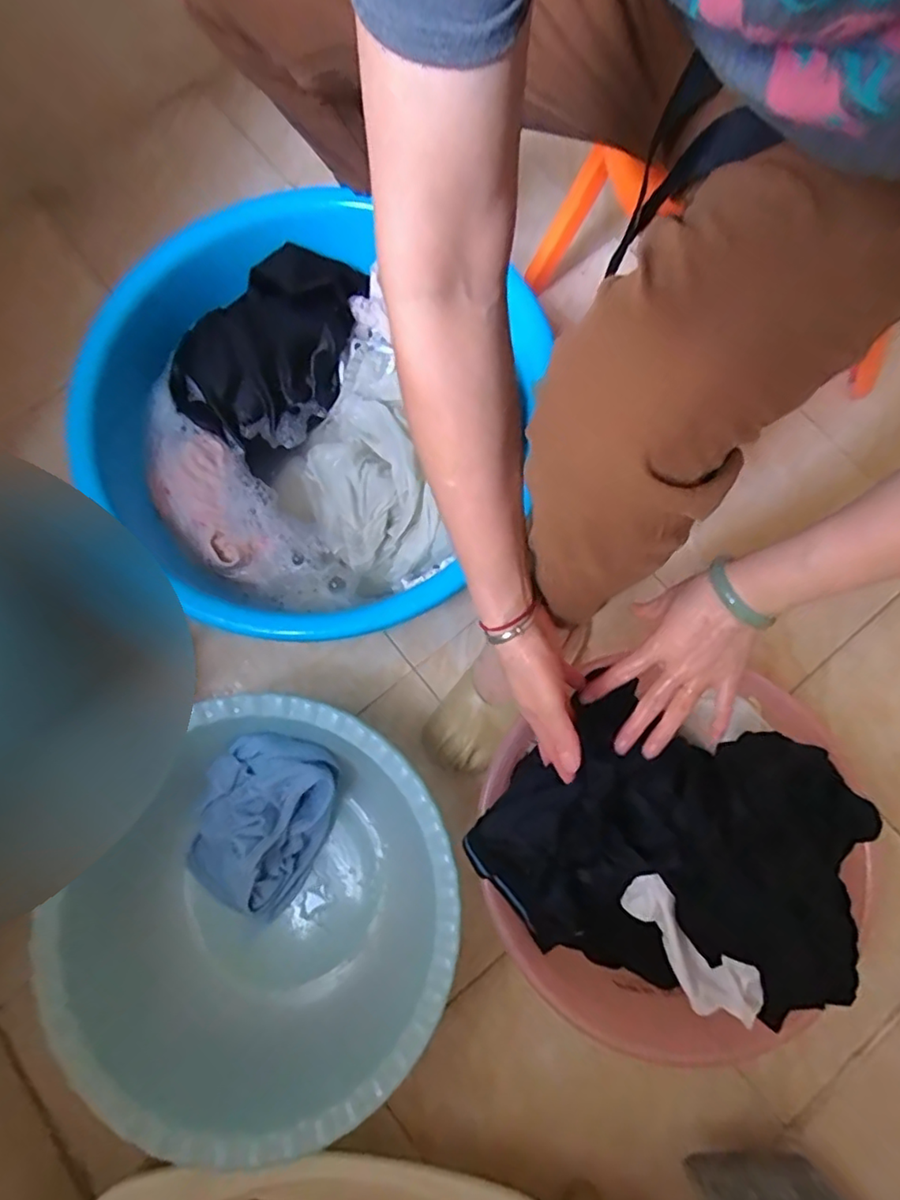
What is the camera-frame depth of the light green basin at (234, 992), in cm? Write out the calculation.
Opposite edges: (245, 694), (245, 1168)
Real size across the view ≈ 47.4 cm
Apparent size = 1168 - 694 = 474 px
Focal length ≈ 590 px
Distance = focal length * real size / apparent size = 590 * 47.4 / 474 = 59.0 cm
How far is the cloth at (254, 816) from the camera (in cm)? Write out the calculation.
Opposite edges: (286, 736), (241, 913)
Real size across the view ≈ 19.3 cm
Apparent size = sqrt((286 - 241)^2 + (913 - 736)^2) = 183 px
Distance = focal length * real size / apparent size = 590 * 19.3 / 183 = 62.2 cm
